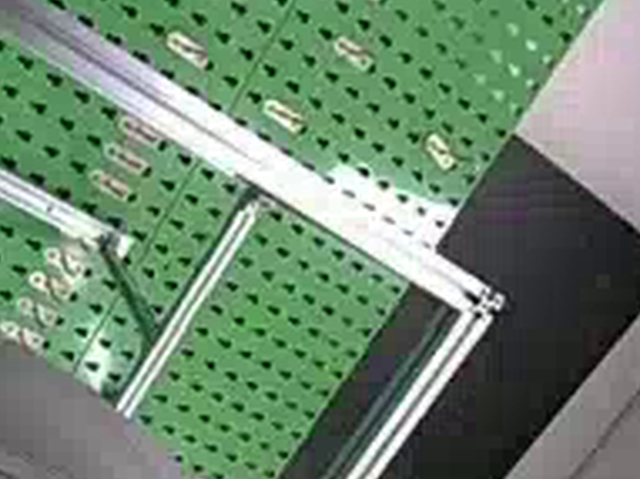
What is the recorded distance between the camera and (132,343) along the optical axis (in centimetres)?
126.6

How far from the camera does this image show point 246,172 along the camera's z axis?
0.381m

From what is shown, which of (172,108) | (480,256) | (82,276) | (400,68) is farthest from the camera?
(480,256)

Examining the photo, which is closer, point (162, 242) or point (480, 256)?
point (162, 242)

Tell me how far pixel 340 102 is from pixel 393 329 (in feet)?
1.621

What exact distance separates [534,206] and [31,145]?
1031 millimetres

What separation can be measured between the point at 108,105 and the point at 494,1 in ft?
2.300

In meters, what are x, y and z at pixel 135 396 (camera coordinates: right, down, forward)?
(-0.211, 0.180, 0.798)

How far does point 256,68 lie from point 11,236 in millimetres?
492

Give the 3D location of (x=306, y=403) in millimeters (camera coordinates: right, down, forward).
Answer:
(-30, 330, 1456)

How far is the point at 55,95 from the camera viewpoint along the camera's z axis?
1.102 metres

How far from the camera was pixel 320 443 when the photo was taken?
154.8 cm

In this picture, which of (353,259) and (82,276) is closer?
(82,276)

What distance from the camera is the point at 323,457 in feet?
5.134

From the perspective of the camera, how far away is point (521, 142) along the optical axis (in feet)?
5.160

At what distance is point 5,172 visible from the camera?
3.507 feet

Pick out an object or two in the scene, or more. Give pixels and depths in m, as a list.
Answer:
- green pegboard (309, 386): 1.449 m

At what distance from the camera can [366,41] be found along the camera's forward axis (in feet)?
4.284
